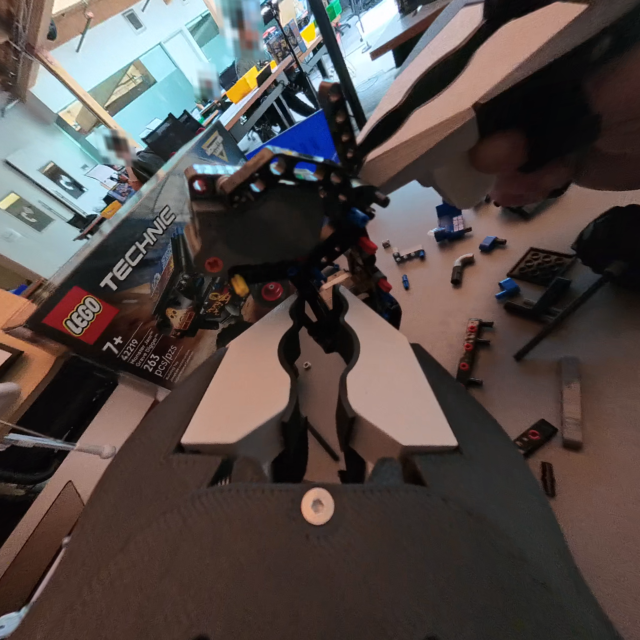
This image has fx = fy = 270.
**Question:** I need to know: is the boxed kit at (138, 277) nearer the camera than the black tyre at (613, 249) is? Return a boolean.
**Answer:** False

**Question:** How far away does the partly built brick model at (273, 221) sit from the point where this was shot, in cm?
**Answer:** 9.1 cm.

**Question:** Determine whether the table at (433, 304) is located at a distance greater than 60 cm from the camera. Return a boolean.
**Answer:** False

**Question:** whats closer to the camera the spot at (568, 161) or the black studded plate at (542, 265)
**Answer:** The spot at (568, 161).

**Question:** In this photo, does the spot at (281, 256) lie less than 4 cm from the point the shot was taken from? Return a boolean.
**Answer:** False

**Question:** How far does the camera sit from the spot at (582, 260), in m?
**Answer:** 0.182 m.

